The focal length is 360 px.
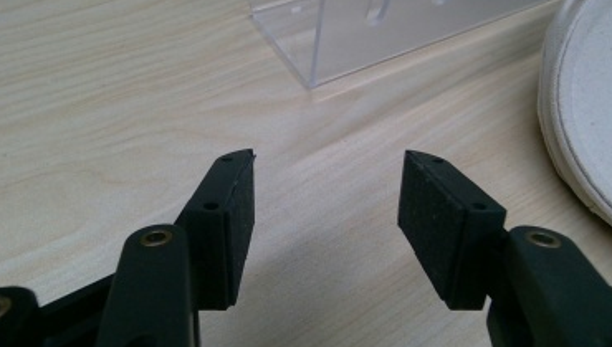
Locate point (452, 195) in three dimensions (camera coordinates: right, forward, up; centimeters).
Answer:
(3.3, 8.1, -0.5)

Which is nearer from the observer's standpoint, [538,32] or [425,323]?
[425,323]

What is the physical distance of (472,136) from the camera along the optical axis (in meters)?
0.166

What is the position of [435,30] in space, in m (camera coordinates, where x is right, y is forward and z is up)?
(0.068, 0.188, 0.075)

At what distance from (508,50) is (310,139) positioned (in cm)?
13.3

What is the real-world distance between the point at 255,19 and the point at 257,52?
2.5 cm

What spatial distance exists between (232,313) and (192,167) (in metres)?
0.059

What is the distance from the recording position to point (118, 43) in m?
0.176

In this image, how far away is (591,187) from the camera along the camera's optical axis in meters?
0.145

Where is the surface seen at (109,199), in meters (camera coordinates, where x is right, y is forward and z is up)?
(-0.073, 0.133, -0.010)

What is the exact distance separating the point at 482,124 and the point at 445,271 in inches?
4.40

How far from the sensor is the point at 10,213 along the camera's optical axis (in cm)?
12.6

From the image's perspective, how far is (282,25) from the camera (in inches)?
7.59

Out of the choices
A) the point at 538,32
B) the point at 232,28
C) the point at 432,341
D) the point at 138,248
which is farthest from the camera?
the point at 538,32

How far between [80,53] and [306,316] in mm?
159

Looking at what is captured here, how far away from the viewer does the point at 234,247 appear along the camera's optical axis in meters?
0.079

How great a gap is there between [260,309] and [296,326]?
0.51 inches

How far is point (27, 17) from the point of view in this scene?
180 mm

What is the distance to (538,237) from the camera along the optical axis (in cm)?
7.2

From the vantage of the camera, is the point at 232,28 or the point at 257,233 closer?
the point at 257,233

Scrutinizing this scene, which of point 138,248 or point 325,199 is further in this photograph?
point 325,199

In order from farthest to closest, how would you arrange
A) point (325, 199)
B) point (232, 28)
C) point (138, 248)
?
point (232, 28) > point (325, 199) > point (138, 248)

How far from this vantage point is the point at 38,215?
127mm
